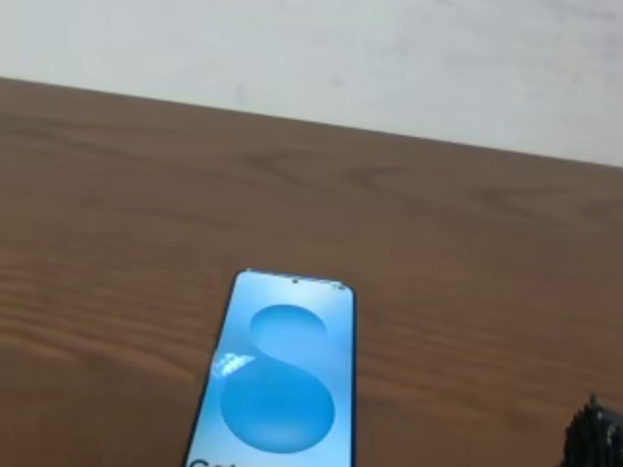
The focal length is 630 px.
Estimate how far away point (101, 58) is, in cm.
60.3
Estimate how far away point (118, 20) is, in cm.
58.3
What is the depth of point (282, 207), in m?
0.475
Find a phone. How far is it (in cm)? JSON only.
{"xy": [269, 466], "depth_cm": 27.2}
